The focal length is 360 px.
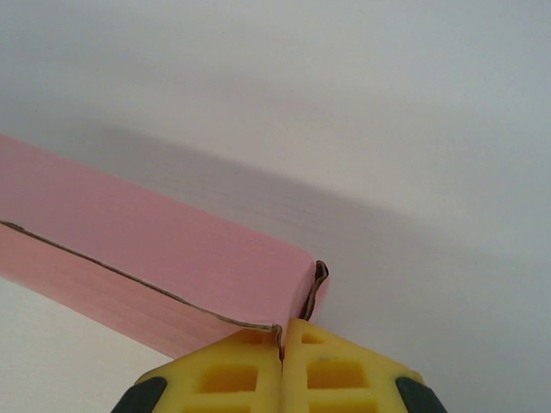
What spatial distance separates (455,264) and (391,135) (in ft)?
0.31

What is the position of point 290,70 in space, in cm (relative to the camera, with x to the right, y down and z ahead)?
(1.2, -10.7, 27.6)

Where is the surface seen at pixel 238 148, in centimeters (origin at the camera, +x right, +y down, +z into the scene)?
(-2.6, -4.1, 24.6)

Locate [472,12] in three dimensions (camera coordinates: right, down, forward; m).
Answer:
(0.165, -0.163, 0.291)

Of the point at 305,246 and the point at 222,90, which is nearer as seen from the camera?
the point at 305,246

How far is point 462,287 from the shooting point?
0.638 ft

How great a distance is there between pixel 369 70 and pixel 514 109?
0.346 feet

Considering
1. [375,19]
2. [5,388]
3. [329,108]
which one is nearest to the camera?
[5,388]

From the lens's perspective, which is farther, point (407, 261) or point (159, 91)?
point (159, 91)

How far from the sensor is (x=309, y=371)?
6.9 centimetres

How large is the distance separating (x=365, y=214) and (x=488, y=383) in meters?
0.11

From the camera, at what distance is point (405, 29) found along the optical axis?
28.7 cm

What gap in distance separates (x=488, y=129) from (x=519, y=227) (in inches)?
2.84

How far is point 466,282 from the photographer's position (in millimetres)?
196

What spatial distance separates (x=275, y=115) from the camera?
257mm

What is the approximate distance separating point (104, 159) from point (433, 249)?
225 mm

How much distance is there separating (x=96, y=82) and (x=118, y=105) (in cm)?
3.5

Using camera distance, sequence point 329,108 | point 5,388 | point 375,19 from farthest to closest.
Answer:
1. point 375,19
2. point 329,108
3. point 5,388

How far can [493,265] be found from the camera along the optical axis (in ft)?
0.65

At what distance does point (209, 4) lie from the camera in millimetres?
319

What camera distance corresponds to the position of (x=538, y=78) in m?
0.26

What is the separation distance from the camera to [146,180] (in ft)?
0.79

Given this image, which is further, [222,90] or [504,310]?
[222,90]
